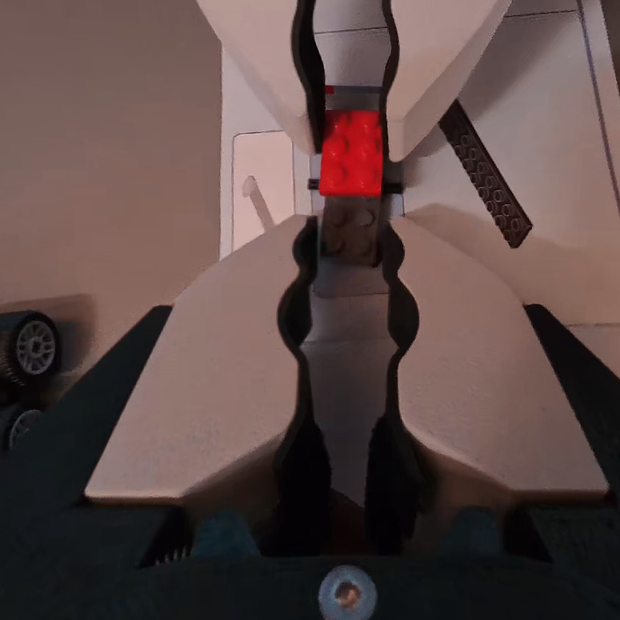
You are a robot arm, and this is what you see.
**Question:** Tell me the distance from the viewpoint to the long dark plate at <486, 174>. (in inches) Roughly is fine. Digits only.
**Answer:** 6

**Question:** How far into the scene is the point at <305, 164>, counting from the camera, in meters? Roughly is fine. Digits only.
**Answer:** 0.15

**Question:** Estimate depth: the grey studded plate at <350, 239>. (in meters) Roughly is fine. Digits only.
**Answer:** 0.14

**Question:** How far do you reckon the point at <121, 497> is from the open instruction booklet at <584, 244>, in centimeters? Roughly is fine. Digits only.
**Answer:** 13

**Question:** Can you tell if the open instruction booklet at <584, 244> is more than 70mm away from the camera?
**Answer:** yes

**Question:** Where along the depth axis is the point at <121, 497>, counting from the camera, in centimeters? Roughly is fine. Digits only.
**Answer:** 7

